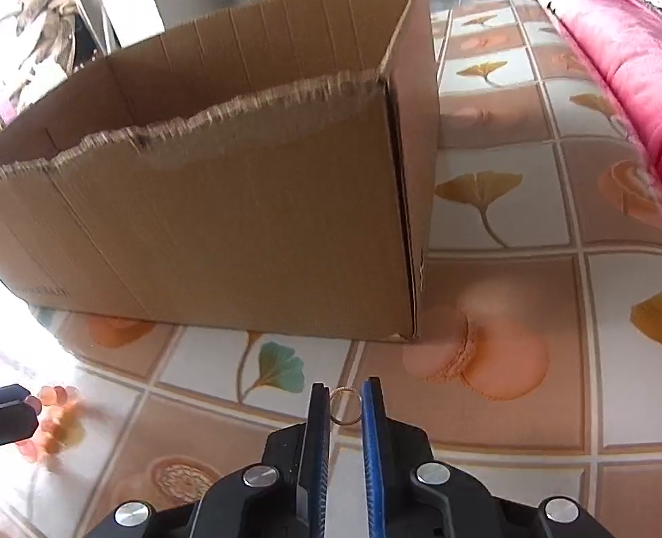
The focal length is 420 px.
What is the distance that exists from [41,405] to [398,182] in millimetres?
184

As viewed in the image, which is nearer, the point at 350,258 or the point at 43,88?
the point at 350,258

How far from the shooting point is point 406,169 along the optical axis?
0.12 m

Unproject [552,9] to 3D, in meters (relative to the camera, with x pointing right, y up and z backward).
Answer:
(0.332, 0.403, -0.482)

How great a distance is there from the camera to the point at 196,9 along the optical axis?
1.56 meters

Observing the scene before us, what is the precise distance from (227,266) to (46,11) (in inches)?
86.59

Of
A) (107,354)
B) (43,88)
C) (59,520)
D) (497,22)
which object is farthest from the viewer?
(43,88)

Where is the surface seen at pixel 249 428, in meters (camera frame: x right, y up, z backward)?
(-0.034, -0.065, -0.161)

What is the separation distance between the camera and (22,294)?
0.805 feet

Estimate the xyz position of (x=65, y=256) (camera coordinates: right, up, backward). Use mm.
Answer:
(-136, 8, -184)

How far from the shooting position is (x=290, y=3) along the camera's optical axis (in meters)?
0.27

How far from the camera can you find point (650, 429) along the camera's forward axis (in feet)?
0.36

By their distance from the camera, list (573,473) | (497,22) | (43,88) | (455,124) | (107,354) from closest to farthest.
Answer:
(573,473) < (107,354) < (455,124) < (497,22) < (43,88)

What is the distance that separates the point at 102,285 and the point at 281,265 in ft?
0.37

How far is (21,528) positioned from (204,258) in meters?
0.17

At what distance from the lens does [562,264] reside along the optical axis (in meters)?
0.17

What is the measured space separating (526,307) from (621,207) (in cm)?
8.6

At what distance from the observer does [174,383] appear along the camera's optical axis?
0.603 feet

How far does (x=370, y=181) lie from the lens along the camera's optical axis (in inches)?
4.55

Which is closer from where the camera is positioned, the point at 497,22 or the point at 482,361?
the point at 482,361

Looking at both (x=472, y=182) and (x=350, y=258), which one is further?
(x=472, y=182)

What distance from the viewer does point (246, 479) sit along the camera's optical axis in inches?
2.94

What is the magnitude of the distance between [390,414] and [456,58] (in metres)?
0.39
